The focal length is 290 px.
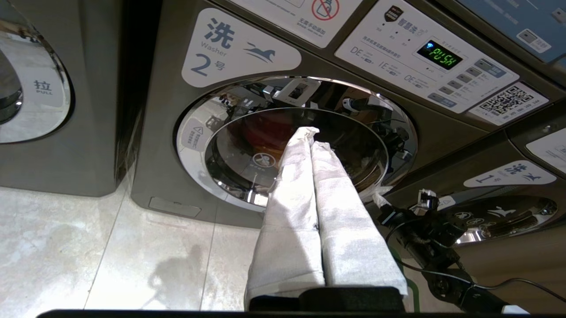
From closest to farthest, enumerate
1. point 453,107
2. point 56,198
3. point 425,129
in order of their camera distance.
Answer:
point 453,107 → point 425,129 → point 56,198

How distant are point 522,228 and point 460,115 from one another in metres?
0.772

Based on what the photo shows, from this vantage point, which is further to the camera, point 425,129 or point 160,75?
point 425,129

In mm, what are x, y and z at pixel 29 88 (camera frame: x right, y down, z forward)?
(-454, -132, 515)

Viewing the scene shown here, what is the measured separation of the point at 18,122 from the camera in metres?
0.599

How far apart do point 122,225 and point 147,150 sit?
45.2cm

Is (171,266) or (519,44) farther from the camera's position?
(171,266)

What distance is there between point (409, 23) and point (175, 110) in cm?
42.7

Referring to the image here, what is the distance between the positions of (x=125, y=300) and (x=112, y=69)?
0.765 metres

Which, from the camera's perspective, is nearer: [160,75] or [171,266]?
[160,75]

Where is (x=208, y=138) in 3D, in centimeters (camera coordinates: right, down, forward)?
(-15.7, -5.0, 62.1)

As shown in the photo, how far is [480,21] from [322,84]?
0.220m

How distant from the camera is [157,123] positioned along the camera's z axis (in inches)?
24.08

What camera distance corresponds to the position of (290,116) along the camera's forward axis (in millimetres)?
558

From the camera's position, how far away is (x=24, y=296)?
2.706 ft

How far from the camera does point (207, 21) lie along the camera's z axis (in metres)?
0.381

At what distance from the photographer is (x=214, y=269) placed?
3.562ft

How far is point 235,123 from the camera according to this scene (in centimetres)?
58.4

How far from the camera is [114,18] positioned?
16.58 inches

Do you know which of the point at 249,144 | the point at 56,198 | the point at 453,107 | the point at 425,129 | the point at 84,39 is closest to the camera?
the point at 84,39

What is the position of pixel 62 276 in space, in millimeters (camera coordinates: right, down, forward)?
(-678, 358, 881)

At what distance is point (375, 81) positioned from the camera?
45.4 centimetres

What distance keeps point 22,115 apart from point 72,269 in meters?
0.557
